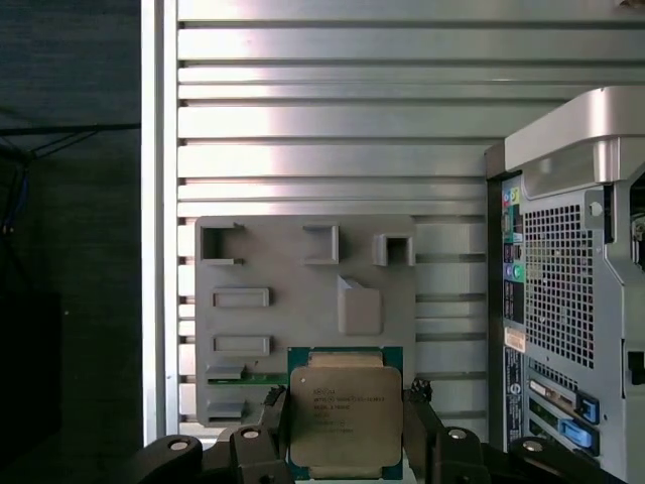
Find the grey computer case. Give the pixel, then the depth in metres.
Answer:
(564, 292), 0.289 metres

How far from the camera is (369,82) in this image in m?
0.402

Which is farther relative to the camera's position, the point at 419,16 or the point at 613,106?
the point at 419,16

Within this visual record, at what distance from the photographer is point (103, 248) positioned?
1.222 metres

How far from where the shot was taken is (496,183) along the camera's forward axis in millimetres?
384

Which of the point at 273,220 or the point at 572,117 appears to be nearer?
the point at 572,117

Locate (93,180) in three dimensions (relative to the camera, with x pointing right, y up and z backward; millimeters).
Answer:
(-704, 205, -1224)

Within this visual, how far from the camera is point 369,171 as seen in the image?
40.2 cm

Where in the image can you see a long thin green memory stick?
[244, 378]

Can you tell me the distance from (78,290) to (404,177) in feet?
3.890

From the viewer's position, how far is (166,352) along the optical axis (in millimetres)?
399

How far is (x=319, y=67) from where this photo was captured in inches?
15.82

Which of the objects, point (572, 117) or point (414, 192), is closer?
point (572, 117)

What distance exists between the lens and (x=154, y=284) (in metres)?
0.398

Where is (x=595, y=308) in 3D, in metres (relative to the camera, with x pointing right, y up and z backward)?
(0.178, -0.039, -0.257)

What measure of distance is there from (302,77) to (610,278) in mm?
317

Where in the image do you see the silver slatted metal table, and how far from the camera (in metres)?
[333, 112], 0.402 metres

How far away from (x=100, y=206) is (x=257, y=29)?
3.387ft

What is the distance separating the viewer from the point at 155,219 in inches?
15.71

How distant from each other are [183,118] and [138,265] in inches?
37.11
